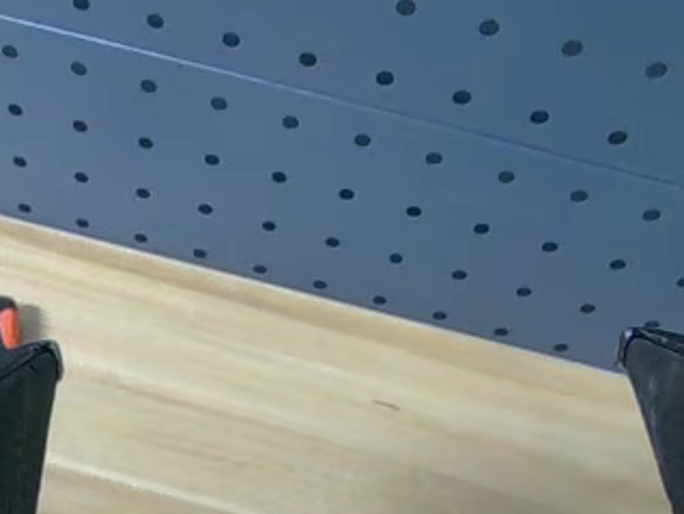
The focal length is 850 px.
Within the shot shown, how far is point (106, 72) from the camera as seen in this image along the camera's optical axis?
0.900ft

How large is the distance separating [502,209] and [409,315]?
66 millimetres

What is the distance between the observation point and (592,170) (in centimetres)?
28.0

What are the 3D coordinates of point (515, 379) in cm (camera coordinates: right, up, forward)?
(6.6, -4.8, 33.7)

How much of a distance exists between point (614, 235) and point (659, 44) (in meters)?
0.073

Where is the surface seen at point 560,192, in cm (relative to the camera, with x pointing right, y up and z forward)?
(7.1, 2.1, 28.8)

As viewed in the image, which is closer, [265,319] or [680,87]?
[680,87]

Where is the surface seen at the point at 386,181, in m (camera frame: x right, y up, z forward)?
(0.014, 0.025, 0.294)

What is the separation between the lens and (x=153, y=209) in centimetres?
31.8

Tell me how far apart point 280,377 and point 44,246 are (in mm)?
108

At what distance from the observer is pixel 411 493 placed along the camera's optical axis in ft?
0.944

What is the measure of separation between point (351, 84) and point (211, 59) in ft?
0.145

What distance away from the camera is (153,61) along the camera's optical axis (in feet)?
0.882

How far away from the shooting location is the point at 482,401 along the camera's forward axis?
325 mm

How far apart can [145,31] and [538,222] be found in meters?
0.145

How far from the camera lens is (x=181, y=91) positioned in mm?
276

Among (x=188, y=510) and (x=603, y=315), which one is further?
(x=603, y=315)

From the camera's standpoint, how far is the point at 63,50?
0.271 m

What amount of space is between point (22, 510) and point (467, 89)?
20.6 centimetres

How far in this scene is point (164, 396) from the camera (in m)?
0.292

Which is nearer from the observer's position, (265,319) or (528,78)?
(528,78)
